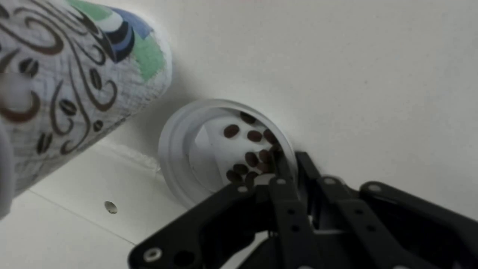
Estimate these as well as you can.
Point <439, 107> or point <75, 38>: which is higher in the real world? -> point <75, 38>
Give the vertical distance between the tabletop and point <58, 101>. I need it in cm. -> 9.0 cm
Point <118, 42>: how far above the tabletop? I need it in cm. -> 4.7 cm
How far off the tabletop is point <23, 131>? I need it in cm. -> 10.5 cm
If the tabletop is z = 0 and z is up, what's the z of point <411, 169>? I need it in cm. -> 0.0 cm
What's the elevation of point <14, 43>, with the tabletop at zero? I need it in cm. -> 9.6 cm
